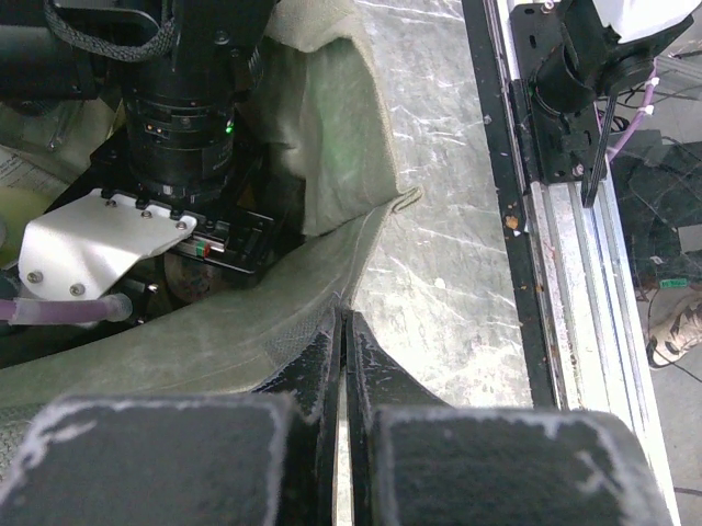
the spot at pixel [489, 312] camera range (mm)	421
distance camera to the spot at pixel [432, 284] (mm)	420
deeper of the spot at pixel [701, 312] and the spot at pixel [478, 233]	spot at pixel [701, 312]
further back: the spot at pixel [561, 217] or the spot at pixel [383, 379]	spot at pixel [561, 217]
